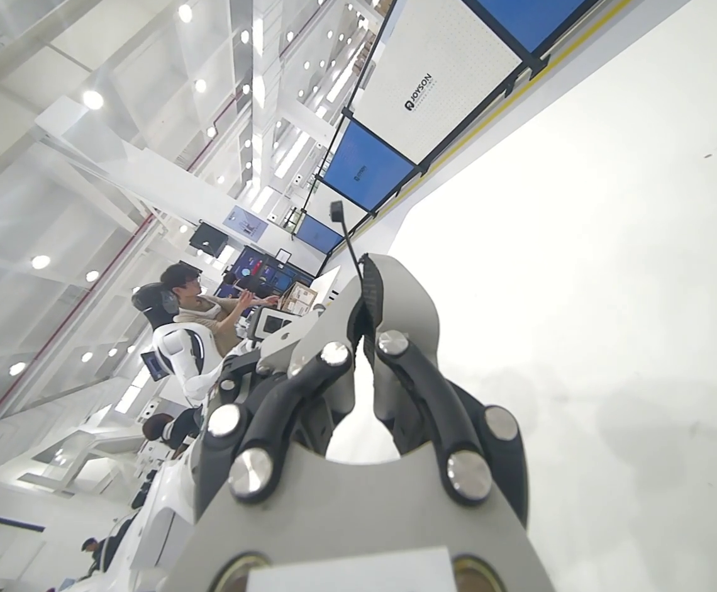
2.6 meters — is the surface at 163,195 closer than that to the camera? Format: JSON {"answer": false}
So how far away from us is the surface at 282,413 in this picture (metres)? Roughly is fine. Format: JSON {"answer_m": 0.07}
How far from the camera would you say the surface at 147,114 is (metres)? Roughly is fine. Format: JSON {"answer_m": 3.66}
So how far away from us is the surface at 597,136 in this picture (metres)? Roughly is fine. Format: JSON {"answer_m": 0.25}
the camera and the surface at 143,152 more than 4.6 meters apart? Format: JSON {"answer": false}
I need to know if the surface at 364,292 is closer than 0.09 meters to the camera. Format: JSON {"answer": false}
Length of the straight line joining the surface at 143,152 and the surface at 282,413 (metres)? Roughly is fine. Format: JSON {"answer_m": 4.37}
